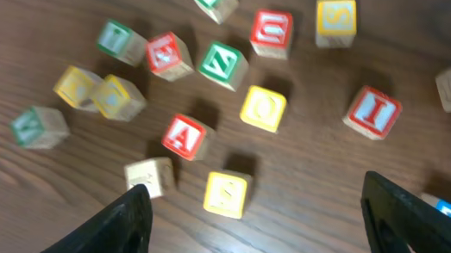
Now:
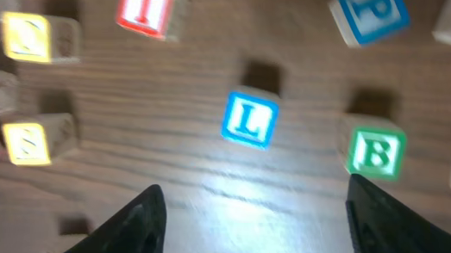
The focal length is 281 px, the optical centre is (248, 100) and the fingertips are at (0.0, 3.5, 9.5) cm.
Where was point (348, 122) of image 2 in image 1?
out of view
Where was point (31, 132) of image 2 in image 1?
[234, 185]
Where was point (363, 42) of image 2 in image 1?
out of view
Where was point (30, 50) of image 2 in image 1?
[262, 118]
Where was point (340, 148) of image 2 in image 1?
out of view
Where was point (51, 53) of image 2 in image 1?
[278, 125]
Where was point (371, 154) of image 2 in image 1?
out of view
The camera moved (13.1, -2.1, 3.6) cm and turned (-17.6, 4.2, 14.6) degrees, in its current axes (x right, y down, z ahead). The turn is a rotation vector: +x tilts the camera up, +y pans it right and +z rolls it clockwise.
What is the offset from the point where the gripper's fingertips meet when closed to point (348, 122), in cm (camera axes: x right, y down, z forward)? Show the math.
Same point in image 1: out of view, so can't triangulate
Estimated depth ≈ 17.8 cm
Right of the camera = (x - centre x) × depth / focal length = (348 - 248) × 17.8 / 281 = 6.3 cm
Down from the camera = (y - centre y) × depth / focal length = (122 - 100) × 17.8 / 281 = 1.4 cm
Offset = (right, down, depth) - fingertips = (6.3, 1.4, 17.8) - (0.0, 3.5, 9.5) = (6.3, -2.1, 8.3) cm
If I closed now, would that point be between the fingertips? no
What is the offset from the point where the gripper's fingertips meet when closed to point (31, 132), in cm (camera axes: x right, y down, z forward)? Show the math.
Same point in image 1: (234, 185)
Lens distortion: small
With the camera's turn undone = (234, 185) rotated by (17.6, -4.2, -14.6) degrees = (225, 101)
Shift in x = 225 - 31 = 194 px
Pixels from centre = 225 - 248 = -23 px
Depth = (focal length × move right - pixels from centre × move ahead) / shift = (281 × 13.1 - (-23) × 3.6) / 194 = (3681.1 - (-82.8)) / 194 = 3763.9 / 194 = 19.4 cm
Right of the camera ≈ -15.2 cm
Down from the camera ≈ 2.2 cm
Offset = (right, down, depth) - fingertips = (-15.2, 2.2, 19.4) - (0.0, 3.5, 9.5) = (-15.2, -1.3, 9.9) cm
If I closed now, would that point be between the fingertips? no
